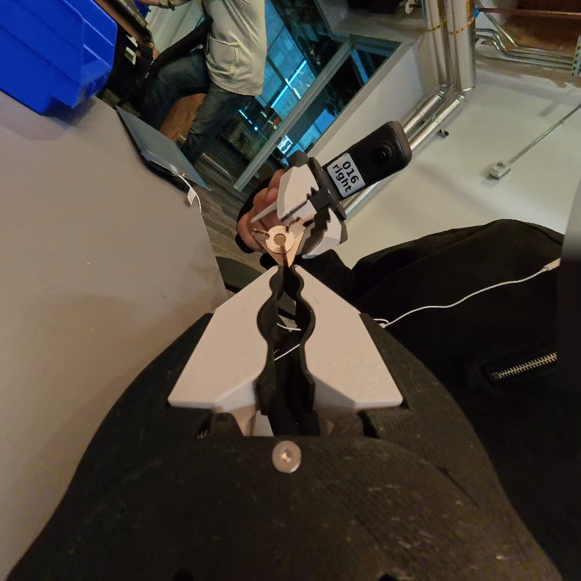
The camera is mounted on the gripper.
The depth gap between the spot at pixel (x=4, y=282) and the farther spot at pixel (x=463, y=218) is 2.19 meters.
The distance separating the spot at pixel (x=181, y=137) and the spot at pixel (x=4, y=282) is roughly 2.76 meters.
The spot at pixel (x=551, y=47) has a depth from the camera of 1.97 meters.
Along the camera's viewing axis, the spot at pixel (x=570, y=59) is 1.88 meters out.
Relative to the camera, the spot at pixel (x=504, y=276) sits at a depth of 0.28 meters.
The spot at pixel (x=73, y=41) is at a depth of 0.22 meters.
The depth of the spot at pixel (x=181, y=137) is 2.31 meters.
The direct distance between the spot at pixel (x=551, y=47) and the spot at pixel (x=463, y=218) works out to 1.40 meters.
